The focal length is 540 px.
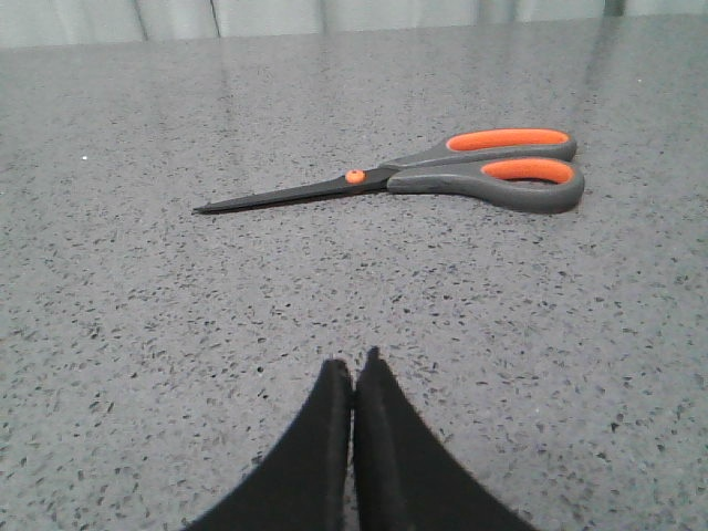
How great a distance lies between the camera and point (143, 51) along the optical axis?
1.676 ft

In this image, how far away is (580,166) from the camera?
0.30 m

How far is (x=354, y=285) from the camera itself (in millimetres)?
216

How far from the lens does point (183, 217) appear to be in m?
0.26

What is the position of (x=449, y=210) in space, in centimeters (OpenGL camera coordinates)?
(4.6, 1.6, -26.2)

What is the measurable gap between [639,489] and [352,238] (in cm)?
14.2

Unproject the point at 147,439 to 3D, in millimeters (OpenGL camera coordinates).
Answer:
(-60, -57, -161)

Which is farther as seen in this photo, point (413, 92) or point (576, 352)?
point (413, 92)

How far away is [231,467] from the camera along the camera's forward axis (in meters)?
0.15

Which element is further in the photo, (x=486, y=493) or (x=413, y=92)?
(x=413, y=92)

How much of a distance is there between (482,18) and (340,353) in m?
0.48

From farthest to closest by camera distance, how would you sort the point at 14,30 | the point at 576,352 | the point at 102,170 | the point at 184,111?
the point at 14,30 > the point at 184,111 > the point at 102,170 > the point at 576,352

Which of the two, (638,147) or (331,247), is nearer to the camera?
(331,247)

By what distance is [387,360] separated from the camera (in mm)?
182

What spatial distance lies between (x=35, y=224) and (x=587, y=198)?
266 mm

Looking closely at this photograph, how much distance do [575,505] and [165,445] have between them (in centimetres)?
11.3

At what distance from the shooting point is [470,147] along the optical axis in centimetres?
31.2

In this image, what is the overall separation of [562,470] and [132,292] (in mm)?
165

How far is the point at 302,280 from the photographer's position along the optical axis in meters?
0.22

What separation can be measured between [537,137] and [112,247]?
0.23m

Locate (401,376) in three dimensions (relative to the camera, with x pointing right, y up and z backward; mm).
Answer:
(15, -43, -176)

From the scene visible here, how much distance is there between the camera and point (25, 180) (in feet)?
0.99

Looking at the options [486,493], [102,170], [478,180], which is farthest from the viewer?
[102,170]
